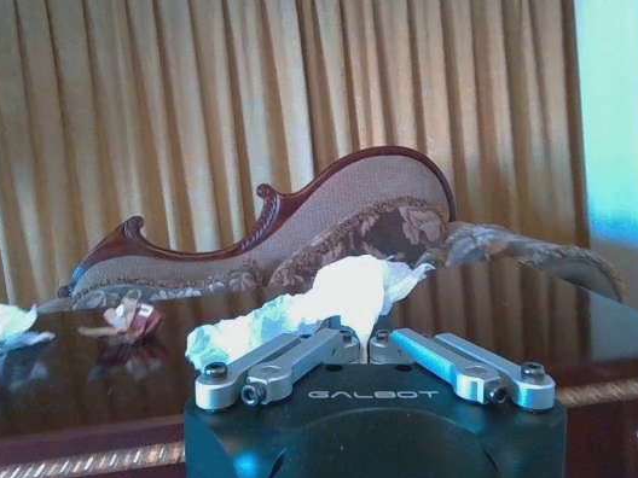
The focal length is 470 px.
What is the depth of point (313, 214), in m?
2.002
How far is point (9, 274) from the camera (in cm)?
243.7
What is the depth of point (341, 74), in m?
2.551
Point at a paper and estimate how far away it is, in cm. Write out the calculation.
Pixel: (10, 322)
Endpoints: (11, 306), (22, 347)
Size in the image = sqrt((22 - 11)**2 + (347 - 306)**2) = 42 px
Real size ~ 5.9 cm
Depth = focal length * real size / size in the image = 470 * 5.9 / 42 = 66.0 cm
